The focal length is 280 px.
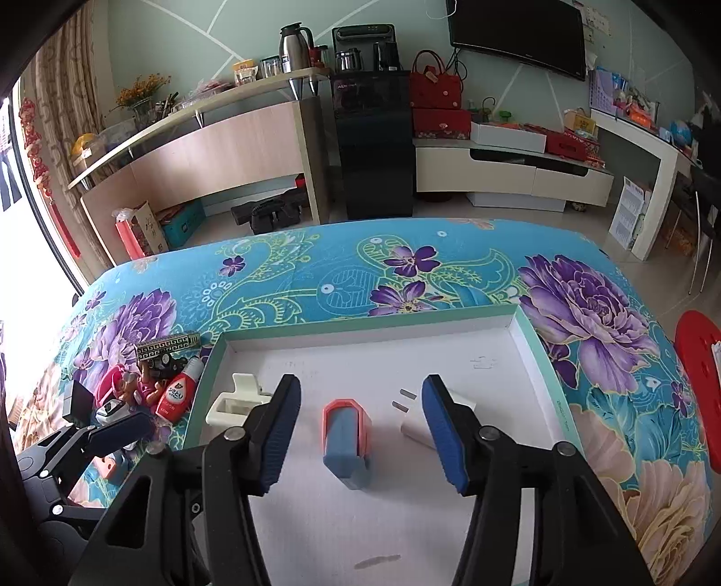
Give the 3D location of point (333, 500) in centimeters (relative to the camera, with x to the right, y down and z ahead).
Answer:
(-1.8, 13.3, 16.0)

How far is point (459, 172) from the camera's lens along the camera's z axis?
1.124 meters

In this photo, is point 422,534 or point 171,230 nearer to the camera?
point 422,534

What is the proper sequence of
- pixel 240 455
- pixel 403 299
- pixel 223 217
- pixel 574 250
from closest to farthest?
pixel 240 455 → pixel 403 299 → pixel 574 250 → pixel 223 217

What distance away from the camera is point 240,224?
1.211m

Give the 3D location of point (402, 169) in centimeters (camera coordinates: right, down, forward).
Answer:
(19.4, -62.8, 111.3)

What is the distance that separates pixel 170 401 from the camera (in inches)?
8.21

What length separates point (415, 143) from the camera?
1.097 metres

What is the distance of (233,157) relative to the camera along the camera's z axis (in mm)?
1179

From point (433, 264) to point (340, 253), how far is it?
4.73 inches

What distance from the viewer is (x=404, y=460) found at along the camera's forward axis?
0.176 meters

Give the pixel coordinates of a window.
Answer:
(27, 280)

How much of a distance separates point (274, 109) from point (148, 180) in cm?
90.5

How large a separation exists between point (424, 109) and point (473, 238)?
44.58 inches

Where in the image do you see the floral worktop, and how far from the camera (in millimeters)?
(316, 271), 334 millimeters

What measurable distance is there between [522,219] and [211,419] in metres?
1.529

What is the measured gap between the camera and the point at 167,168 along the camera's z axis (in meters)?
1.153

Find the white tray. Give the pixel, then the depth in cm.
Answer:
(518, 361), 22.0 cm

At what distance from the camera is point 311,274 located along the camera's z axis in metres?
0.331

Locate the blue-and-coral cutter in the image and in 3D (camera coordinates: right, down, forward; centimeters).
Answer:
[345, 435], at (-0.7, 6.3, 12.8)

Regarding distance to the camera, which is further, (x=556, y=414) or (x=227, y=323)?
(x=227, y=323)
